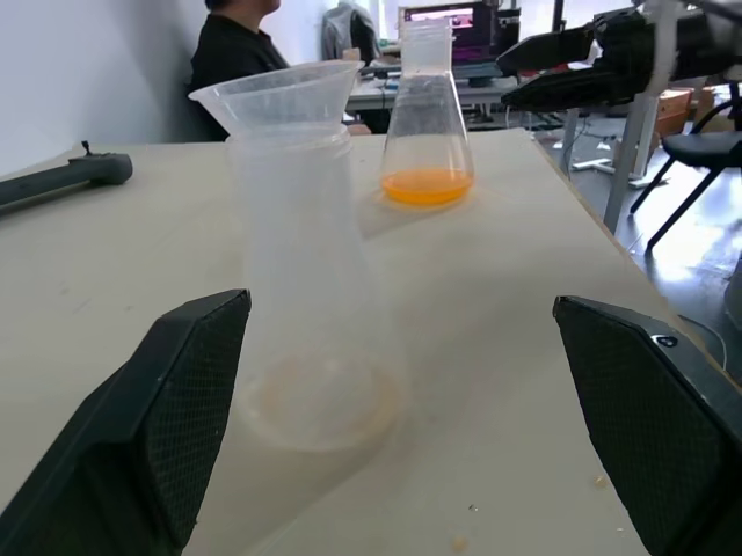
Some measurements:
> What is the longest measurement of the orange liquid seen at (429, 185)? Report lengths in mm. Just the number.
86
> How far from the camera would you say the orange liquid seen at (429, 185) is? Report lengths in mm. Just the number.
431
